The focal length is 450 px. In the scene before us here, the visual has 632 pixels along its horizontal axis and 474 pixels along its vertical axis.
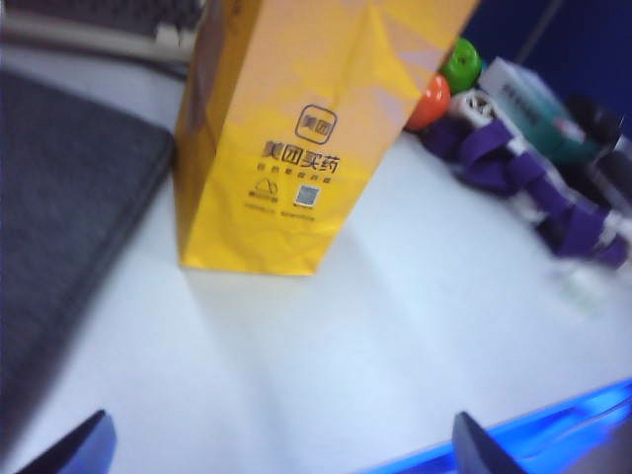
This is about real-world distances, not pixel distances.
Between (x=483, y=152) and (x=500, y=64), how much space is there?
5.39 inches

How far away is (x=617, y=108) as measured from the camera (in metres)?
0.784

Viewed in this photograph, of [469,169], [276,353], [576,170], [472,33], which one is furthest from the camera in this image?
[472,33]

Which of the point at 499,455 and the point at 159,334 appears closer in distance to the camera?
the point at 499,455

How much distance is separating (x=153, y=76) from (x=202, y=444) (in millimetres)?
369

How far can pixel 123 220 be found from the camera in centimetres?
27.3

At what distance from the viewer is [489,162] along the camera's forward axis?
546mm

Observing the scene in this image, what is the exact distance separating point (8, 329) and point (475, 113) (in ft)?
1.769

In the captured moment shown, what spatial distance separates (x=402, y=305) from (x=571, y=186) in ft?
1.166

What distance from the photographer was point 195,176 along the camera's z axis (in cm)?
27.8

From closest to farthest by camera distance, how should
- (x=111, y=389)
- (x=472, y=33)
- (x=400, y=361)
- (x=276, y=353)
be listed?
(x=111, y=389) → (x=276, y=353) → (x=400, y=361) → (x=472, y=33)

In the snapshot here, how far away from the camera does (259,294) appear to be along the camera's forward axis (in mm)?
297

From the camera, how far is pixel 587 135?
574 mm

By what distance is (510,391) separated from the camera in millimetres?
325

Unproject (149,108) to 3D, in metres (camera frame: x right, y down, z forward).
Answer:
(-0.158, -0.118, 0.408)

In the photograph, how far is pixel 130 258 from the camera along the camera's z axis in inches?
10.95

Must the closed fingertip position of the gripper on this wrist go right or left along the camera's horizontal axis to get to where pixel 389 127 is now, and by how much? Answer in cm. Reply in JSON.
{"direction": "right", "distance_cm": 4.6}

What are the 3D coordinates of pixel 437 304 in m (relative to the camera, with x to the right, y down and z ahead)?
(0.092, 0.054, 0.364)

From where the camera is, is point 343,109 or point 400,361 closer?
point 343,109

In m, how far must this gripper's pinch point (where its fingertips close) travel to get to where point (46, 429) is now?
0.156

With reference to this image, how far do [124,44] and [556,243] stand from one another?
19.70 inches

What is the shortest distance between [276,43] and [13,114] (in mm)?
206

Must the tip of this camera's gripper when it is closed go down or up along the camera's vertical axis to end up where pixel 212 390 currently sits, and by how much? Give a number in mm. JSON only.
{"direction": "down", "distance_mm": 42}

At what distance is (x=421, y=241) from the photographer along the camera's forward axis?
1.393ft

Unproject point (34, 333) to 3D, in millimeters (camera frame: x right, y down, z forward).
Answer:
(-129, 42, 200)

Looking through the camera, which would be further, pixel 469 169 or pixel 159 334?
pixel 469 169

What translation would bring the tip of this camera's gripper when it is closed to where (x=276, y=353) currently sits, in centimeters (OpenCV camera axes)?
(-2.0, 3.1, 17.5)
